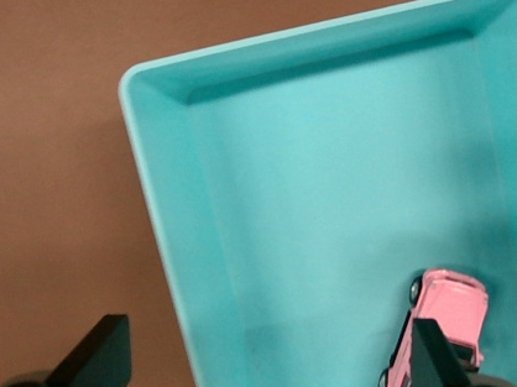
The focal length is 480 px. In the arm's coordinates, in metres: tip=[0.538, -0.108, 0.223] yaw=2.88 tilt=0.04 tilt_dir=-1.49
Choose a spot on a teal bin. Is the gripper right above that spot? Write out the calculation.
Teal bin: pixel (324, 161)
Going straight down, the gripper lands at: (293, 211)
Gap right in the image: about 0.023 m
Gap up in the image: about 0.037 m
Image right, in the arm's axes = (cos(yaw), sin(yaw)) = (cos(2.88), sin(2.88)) = (-0.966, 0.259)
Image up, in the arm's axes = (-sin(yaw), cos(yaw)) = (-0.259, -0.966)
Move = gap right * image right + gap up * image up = 0.023 * (-0.966, 0.259) + 0.037 * (-0.259, -0.966) = (-0.032, -0.030) m
Goal = tip + move = (0.538, -0.108) + (-0.032, -0.030) = (0.506, -0.138) m
Length of the move = sqrt((-0.032)^2 + (-0.030)^2) = 0.044 m
Lined up (within 0.02 m)? 0.044 >= 0.02, so no
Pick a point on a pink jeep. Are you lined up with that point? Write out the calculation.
Pink jeep: pixel (448, 297)
Going straight down, the gripper lands at: (293, 211)
Gap right in the image: about 0.110 m
Gap up in the image: about -0.058 m
Image right, in the arm's axes = (cos(yaw), sin(yaw)) = (cos(2.88), sin(2.88)) = (-0.966, 0.259)
Image up, in the arm's axes = (-sin(yaw), cos(yaw)) = (-0.259, -0.966)
Move = gap right * image right + gap up * image up = 0.110 * (-0.966, 0.259) + (-0.058) * (-0.259, -0.966) = (-0.091, 0.085) m
Goal = tip + move = (0.538, -0.108) + (-0.091, 0.085) = (0.447, -0.023) m
Length of the move = sqrt((-0.091)^2 + 0.085^2) = 0.125 m
Lined up (within 0.02 m)? 0.125 >= 0.02, so no
